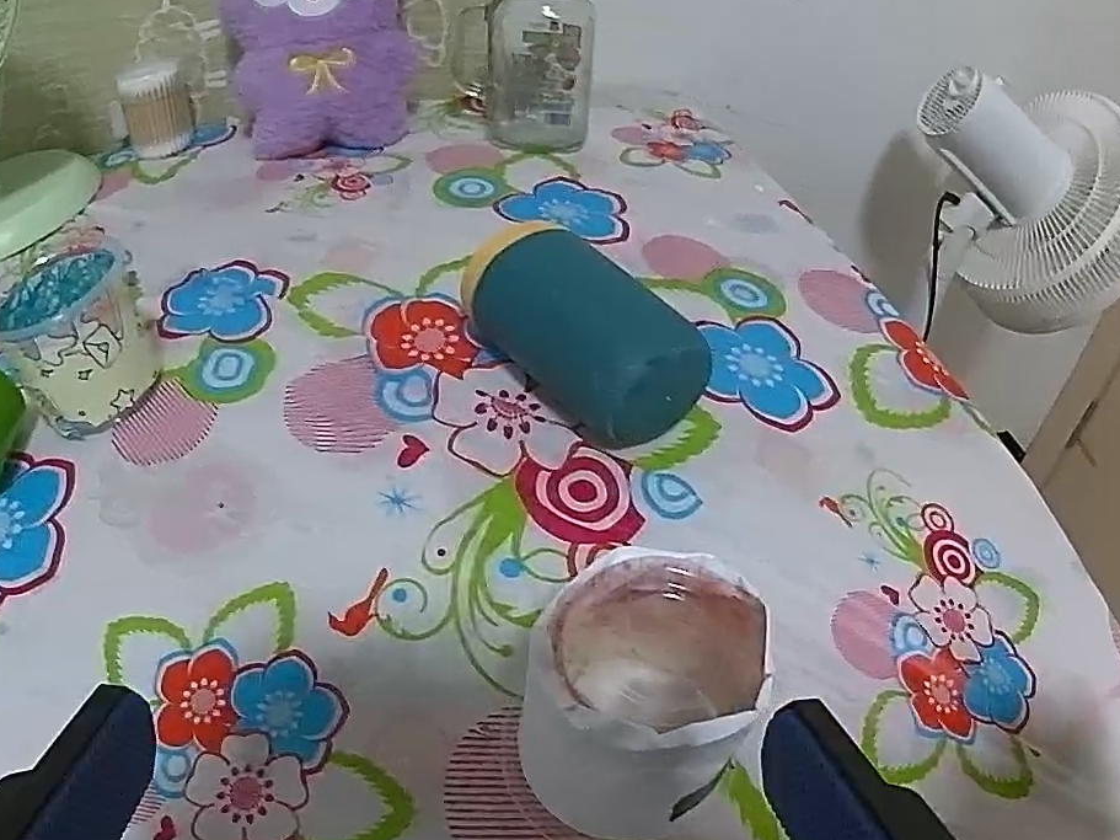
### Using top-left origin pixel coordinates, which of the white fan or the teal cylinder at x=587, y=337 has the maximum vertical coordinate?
the teal cylinder

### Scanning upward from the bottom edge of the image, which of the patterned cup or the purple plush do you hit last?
the purple plush

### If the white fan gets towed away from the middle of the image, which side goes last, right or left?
left

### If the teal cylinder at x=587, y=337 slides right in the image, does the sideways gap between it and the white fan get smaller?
yes

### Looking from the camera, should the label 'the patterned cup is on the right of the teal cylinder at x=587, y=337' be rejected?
yes

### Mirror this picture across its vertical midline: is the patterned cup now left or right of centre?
right

